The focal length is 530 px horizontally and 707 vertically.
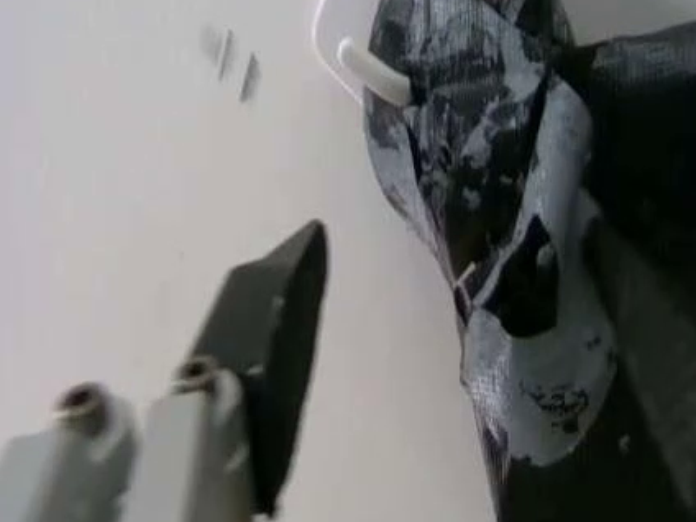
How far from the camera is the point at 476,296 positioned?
0.399ft

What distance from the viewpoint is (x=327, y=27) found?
0.217 m

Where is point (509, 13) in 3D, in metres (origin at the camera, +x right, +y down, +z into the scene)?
(0.038, -0.043, 0.119)

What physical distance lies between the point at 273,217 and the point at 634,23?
0.172m

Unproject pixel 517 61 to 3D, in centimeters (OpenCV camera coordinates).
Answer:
(3.9, -3.4, 11.8)

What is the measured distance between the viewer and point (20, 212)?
365 millimetres

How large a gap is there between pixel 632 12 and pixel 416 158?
3.31 inches

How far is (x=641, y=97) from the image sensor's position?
0.122m

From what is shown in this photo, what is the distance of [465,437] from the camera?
25.1 cm

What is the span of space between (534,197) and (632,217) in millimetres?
35

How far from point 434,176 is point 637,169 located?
5.2 centimetres

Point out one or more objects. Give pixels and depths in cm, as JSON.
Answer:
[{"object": "hook", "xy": [370, 68], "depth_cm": 13.5}, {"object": "knot", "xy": [481, 184], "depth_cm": 12.2}]

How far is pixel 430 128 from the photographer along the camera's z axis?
0.426 ft

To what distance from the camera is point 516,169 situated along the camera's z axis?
0.388 ft

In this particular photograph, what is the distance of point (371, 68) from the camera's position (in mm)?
135
